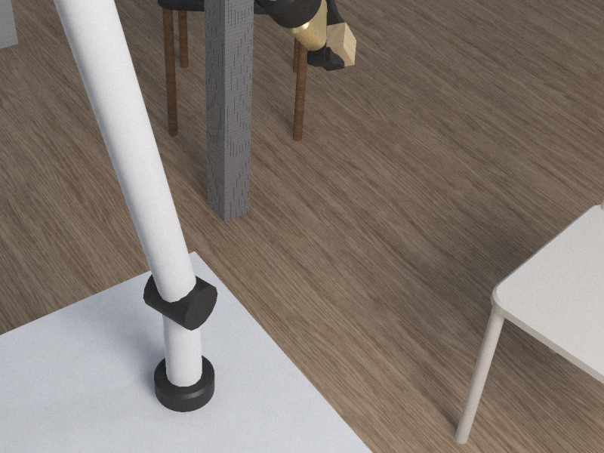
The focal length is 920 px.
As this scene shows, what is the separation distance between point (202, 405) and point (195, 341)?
4.27 inches

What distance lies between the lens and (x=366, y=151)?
279.7 centimetres

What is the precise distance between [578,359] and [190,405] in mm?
793

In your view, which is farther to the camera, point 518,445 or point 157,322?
point 518,445

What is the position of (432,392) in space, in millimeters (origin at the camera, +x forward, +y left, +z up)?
(2132, -305, -385)

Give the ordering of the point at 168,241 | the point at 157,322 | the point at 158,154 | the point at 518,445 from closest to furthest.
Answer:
the point at 158,154
the point at 168,241
the point at 157,322
the point at 518,445

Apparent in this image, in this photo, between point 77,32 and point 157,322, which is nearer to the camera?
point 77,32

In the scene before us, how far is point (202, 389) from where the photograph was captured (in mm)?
1158

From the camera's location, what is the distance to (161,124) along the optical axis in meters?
2.84

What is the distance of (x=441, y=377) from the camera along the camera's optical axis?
2.17 metres

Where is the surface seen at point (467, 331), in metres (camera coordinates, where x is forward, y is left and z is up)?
(2.277, -0.412, -0.262)

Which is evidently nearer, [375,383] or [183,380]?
[183,380]

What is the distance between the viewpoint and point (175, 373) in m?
1.14

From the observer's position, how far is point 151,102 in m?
2.92

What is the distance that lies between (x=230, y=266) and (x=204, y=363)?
3.982 feet

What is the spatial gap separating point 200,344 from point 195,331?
0.04m

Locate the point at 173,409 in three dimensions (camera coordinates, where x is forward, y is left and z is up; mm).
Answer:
(1166, 164, -233)

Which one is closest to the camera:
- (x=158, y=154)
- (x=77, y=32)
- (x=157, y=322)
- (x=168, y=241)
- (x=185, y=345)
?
(x=77, y=32)

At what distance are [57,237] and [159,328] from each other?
1260mm

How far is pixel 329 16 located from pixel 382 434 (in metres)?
1.18

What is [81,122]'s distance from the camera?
9.260 ft

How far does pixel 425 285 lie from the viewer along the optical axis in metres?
2.39

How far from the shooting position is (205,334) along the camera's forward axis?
1269 mm
